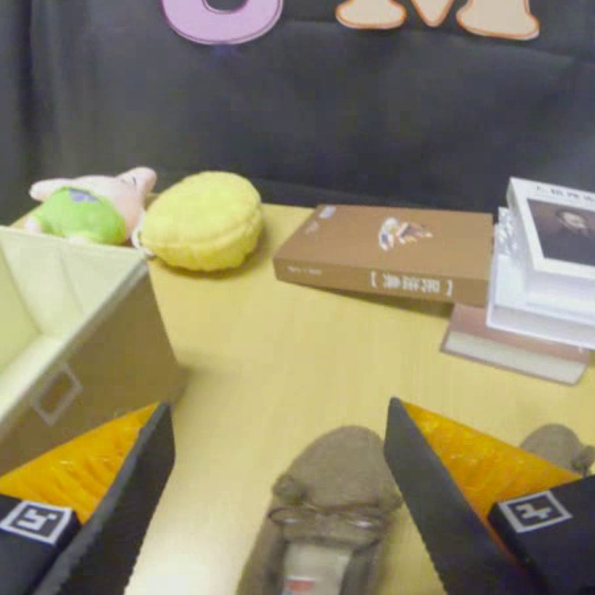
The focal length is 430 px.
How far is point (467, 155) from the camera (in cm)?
72.2
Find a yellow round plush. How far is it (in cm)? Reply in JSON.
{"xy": [199, 231], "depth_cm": 51.3}
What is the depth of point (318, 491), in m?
0.238
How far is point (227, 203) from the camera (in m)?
0.539
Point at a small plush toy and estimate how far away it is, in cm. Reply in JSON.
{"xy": [89, 205], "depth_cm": 56.1}
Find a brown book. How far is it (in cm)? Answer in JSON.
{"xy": [399, 251], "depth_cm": 49.2}
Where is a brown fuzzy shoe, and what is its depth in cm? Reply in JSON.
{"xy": [552, 442], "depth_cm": 25.8}
